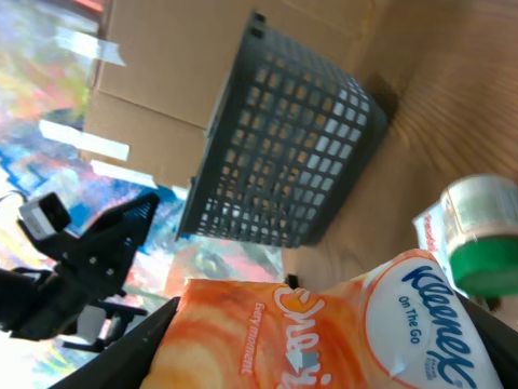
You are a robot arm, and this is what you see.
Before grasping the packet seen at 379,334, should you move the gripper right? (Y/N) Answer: Y
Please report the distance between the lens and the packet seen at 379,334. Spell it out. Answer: seven centimetres
